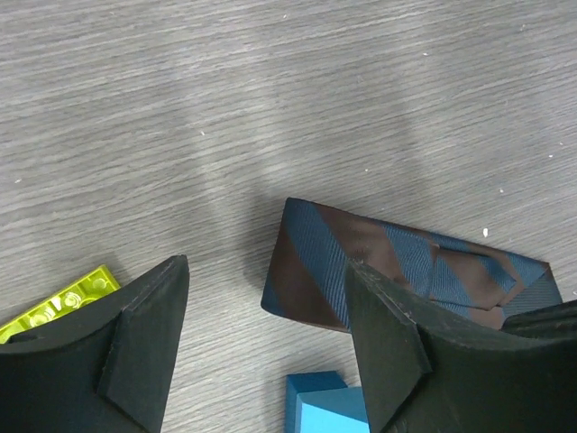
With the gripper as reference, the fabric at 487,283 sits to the right.
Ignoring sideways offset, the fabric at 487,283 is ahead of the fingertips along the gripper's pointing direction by 4 cm.
